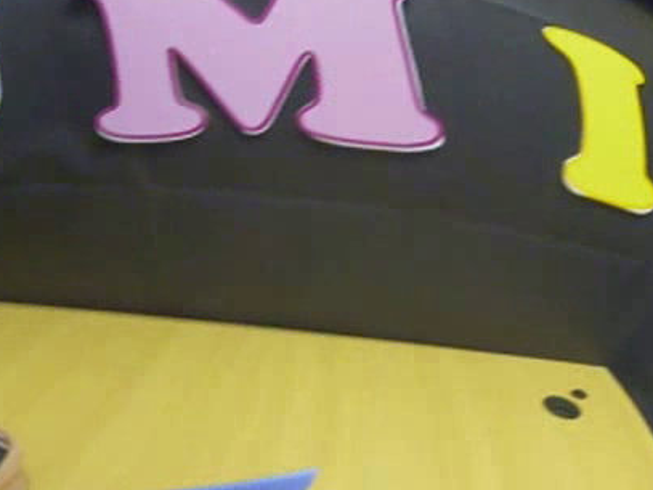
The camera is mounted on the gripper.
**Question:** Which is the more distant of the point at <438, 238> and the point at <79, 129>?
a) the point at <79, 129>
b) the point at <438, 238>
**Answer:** b

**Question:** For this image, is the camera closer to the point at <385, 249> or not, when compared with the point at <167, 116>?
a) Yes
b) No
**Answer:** b

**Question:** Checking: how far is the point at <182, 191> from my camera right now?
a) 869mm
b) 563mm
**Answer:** b

